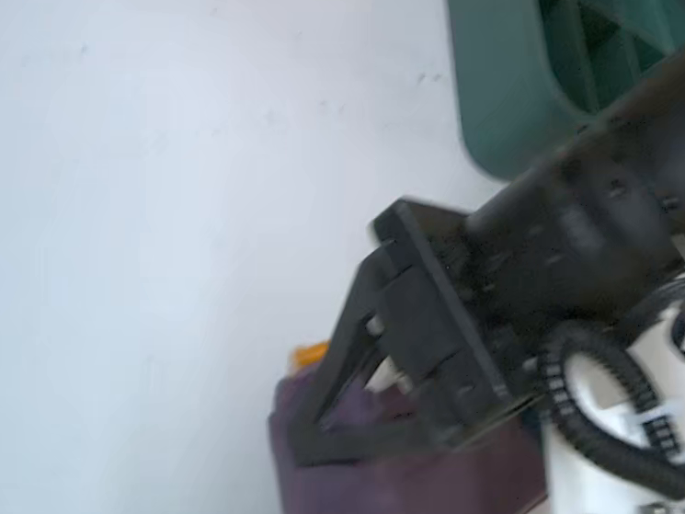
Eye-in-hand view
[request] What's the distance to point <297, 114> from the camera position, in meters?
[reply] I'd say 0.336 m.
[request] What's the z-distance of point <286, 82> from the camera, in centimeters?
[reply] I'd estimate 34.0 cm.
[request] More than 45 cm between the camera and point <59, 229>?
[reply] No.
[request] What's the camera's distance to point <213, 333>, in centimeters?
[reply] Somewhere near 27.6 cm.
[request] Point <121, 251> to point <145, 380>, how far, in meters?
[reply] Just about 0.049 m.
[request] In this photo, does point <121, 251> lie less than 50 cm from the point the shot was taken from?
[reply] Yes.
